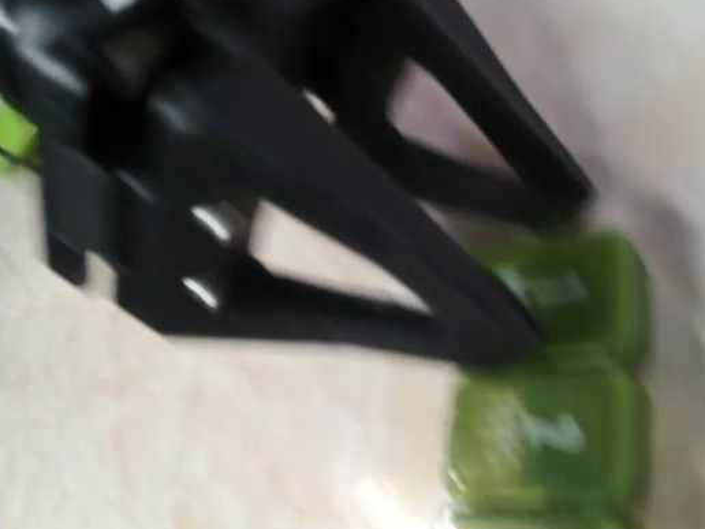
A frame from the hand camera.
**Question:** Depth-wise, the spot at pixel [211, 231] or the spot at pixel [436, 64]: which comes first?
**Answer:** spot at pixel [211, 231]

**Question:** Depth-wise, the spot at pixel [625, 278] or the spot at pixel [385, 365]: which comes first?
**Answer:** spot at pixel [625, 278]

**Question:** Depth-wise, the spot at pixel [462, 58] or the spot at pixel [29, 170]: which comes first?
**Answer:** spot at pixel [462, 58]

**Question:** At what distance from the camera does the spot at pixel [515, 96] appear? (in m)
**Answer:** 0.159

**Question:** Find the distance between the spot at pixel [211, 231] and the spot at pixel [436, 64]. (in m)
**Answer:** 0.071

